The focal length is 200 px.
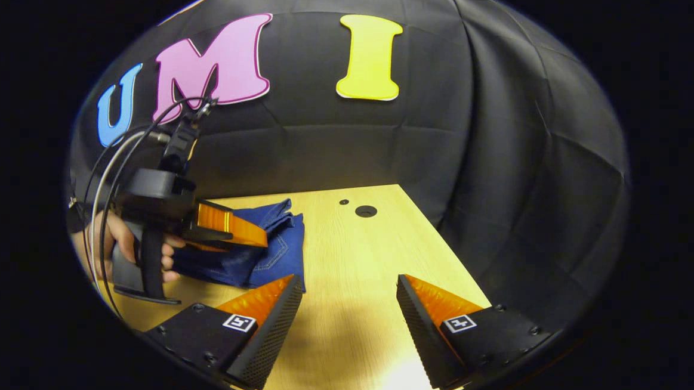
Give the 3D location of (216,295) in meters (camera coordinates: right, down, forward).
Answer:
(-0.221, 0.194, 0.225)

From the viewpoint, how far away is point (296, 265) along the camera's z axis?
286mm

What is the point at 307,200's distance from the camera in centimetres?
53.5

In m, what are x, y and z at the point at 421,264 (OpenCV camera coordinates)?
(0.129, 0.136, 0.293)

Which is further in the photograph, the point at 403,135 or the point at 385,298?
the point at 403,135

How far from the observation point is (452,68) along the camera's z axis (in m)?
0.364

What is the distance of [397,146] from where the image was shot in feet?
1.632

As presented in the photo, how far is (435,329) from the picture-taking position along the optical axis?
0.063 meters

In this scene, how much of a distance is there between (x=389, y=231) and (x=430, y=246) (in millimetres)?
94

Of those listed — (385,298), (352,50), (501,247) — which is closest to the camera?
(385,298)

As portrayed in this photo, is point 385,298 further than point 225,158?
No

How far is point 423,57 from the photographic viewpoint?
342 millimetres

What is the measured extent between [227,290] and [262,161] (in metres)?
0.365

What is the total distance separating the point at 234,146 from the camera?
41.5 centimetres

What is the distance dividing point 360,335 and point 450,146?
0.584 metres

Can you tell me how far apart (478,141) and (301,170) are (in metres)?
0.544

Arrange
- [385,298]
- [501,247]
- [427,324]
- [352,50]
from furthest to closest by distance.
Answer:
[501,247] → [352,50] → [385,298] → [427,324]

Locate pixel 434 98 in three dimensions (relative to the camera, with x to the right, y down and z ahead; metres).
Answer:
(0.237, -0.296, 0.419)

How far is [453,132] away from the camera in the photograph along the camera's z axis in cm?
48.8

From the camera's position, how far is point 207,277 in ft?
0.808

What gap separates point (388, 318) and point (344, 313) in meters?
0.062

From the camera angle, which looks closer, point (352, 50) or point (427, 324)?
point (427, 324)

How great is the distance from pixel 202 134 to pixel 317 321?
517 millimetres
